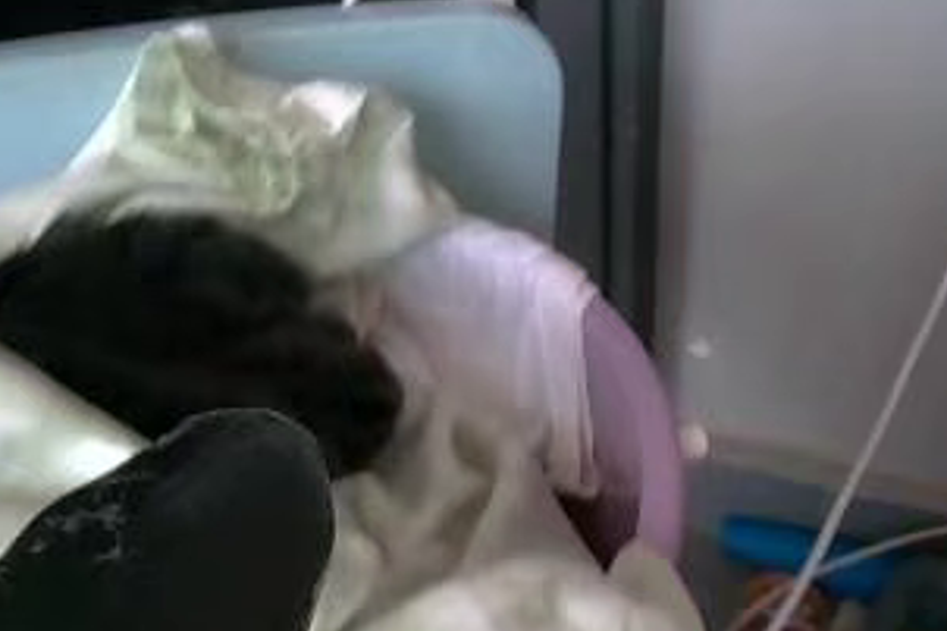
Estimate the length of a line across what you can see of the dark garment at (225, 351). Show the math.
True span: about 13.2 cm
Edges: (41, 239), (381, 447)
Span in pixels = sqrt((381 - 41)^2 + (447 - 239)^2) = 399 px
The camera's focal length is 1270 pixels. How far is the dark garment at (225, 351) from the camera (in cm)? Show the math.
Depth = focal length * true span / span in pixels = 1270 * 13.2 / 399 = 42.0 cm
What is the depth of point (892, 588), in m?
1.040
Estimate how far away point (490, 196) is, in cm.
60.9
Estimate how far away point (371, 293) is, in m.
0.499
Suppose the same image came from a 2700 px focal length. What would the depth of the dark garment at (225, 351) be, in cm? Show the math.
Depth = focal length * true span / span in pixels = 2700 * 13.2 / 399 = 89.3 cm
